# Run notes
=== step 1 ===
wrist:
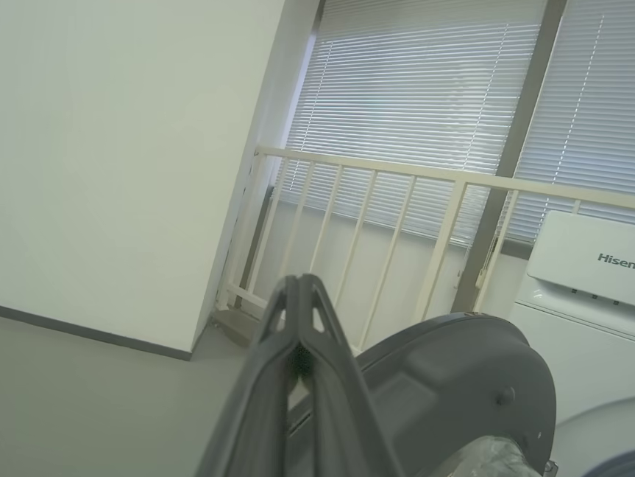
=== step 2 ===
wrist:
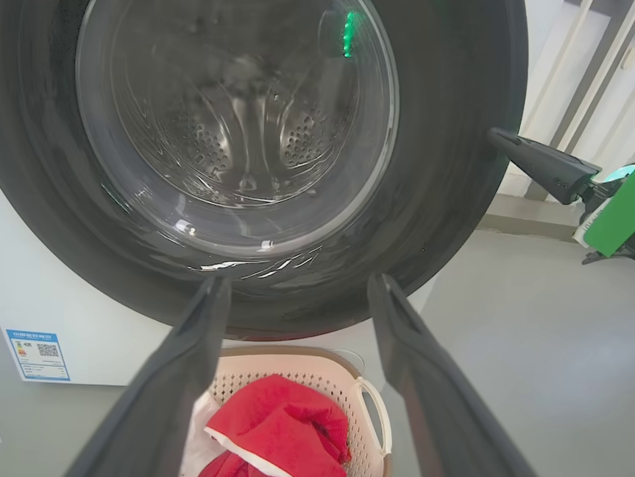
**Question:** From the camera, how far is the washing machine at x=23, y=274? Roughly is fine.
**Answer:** around 40 cm

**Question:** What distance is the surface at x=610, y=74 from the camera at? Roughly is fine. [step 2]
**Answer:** around 129 cm

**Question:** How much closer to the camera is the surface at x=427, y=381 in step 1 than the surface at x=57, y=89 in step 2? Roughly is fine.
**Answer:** 9 cm

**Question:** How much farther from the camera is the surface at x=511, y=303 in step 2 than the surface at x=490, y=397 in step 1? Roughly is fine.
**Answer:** 74 cm

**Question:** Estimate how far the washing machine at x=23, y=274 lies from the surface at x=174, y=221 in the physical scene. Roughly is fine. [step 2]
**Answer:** around 20 cm

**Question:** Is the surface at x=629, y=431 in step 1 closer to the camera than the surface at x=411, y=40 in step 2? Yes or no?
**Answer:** no

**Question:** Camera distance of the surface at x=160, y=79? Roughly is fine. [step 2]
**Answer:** around 34 cm

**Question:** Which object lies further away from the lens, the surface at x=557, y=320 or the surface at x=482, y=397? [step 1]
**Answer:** the surface at x=557, y=320

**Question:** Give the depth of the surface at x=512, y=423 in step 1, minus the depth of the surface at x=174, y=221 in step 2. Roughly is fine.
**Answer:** -13 cm

